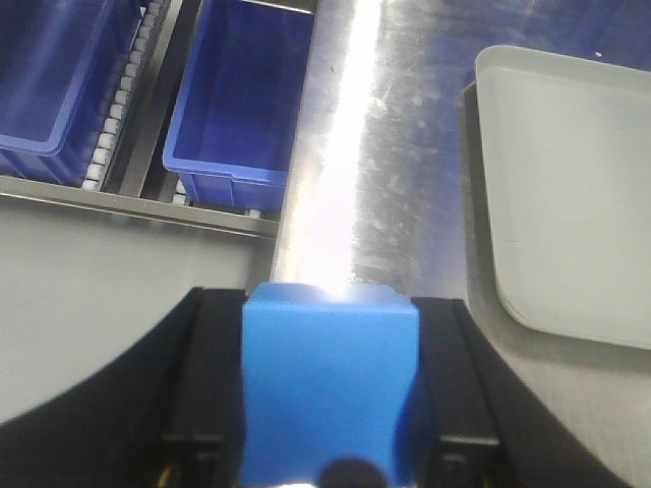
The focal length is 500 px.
Q: How far back from the lens is the blue block @ <331, 381>?
1. 0.093 m
2. 0.043 m
A: 1
Q: Measure how far the blue block @ <331, 381> and the surface at <480, 283> are from each other.
1. 0.148 m
2. 0.234 m
3. 0.060 m
4. 0.094 m
A: 2
Q: How far is the surface at <97, 39> away from the surface at <609, 56>?
1. 1.297 m
2. 0.302 m
3. 0.797 m
4. 0.490 m
A: 3
Q: the surface at <459, 399> further than 0.1 m from cam
1. No
2. Yes
A: 1
Q: what's the real distance the surface at <115, 444> to the surface at <73, 279>
1. 1.112 m
2. 8.157 m
3. 2.161 m
4. 4.199 m
A: 1
Q: Report the depth value at the surface at <480, 283>.
1. 0.058 m
2. 0.101 m
3. 0.305 m
4. 0.176 m
A: 3
